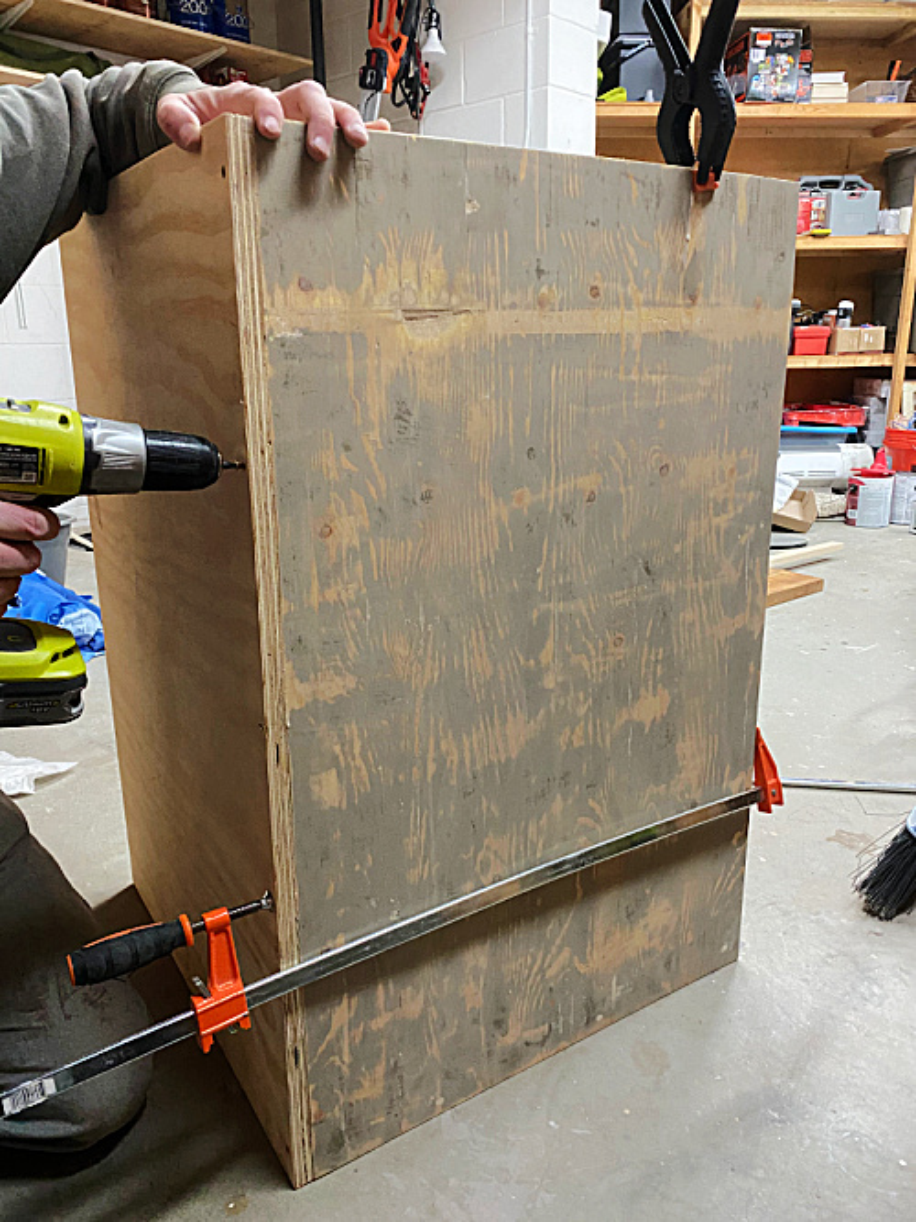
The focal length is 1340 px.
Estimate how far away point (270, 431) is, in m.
1.052
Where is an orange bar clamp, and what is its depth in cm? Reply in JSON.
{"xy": [220, 982], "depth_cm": 110.8}
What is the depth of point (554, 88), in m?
2.333
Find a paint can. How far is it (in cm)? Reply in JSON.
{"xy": [871, 495], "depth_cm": 293.0}
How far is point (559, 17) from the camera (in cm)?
231.4
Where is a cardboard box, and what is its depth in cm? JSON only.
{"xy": [764, 65], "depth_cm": 297.4}
